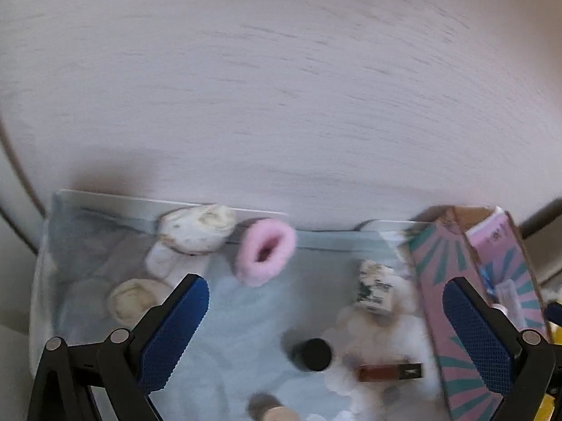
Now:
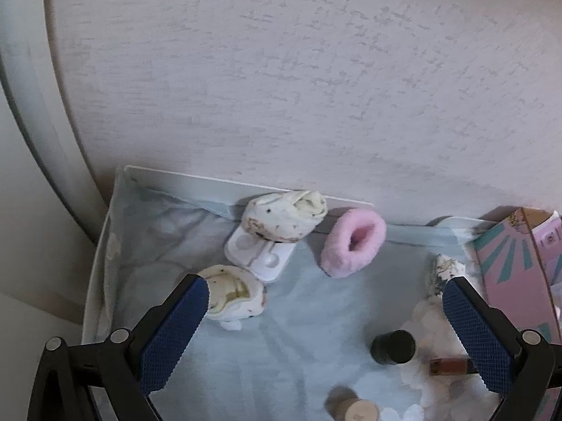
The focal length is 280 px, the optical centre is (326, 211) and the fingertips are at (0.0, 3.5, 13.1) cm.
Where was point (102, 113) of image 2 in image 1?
[33, 144]
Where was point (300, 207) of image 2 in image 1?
[206, 221]
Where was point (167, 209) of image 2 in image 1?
[95, 228]
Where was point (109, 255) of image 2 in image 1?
[47, 273]
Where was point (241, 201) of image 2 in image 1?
[158, 217]
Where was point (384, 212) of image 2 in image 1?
[296, 221]
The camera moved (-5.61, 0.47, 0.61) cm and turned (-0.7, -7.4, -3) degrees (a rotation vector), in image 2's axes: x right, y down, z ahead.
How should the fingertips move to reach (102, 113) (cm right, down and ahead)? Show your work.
Same point in image 1: (33, 144)
Lens distortion: too large to triangulate
Depth by eye ≈ 15.9 cm
Right of the camera ≈ -17.9 cm
Down from the camera ≈ -7.8 cm
Offset = (right, down, depth) - fingertips = (-17.9, -7.8, 15.9) - (0.0, 3.5, 13.1) = (-17.9, -11.3, 2.8) cm
Between the fingers? no
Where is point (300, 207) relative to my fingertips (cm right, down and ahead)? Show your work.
Same point in image 1: (206, 221)
Lens distortion: too large to triangulate
Depth by eye ≈ 26.0 cm
Right of the camera = (x - centre x) * depth / focal length = (300 - 326) * 26.0 / 280 = -2.4 cm
Down from the camera = (y - centre y) * depth / focal length = (207 - 211) * 26.0 / 280 = -0.4 cm
Offset = (right, down, depth) - fingertips = (-2.4, -0.4, 26.0) - (0.0, 3.5, 13.1) = (-2.4, -3.9, 12.9) cm
Between the fingers? no
